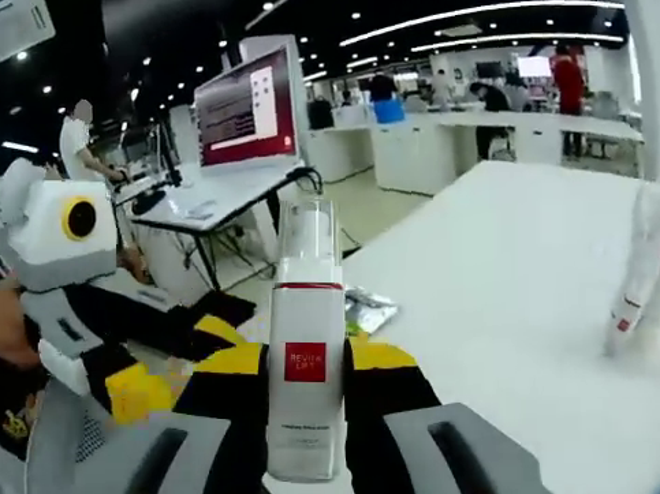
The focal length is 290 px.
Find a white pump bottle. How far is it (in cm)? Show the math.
Pixel: (306, 304)
Endpoints: (271, 326), (347, 328)
Span in pixels = sqrt((347 - 271)^2 + (328 - 326)^2) = 76 px
True span ≈ 2.8 cm
Distance = focal length * true span / span in pixels = 290 * 2.8 / 76 = 10.7 cm
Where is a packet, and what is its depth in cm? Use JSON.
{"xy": [368, 304], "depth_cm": 40.8}
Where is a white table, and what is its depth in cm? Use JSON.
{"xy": [509, 304], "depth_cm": 31.7}
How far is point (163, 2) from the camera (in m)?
0.463
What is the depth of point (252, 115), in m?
0.589
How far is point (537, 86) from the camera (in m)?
3.183
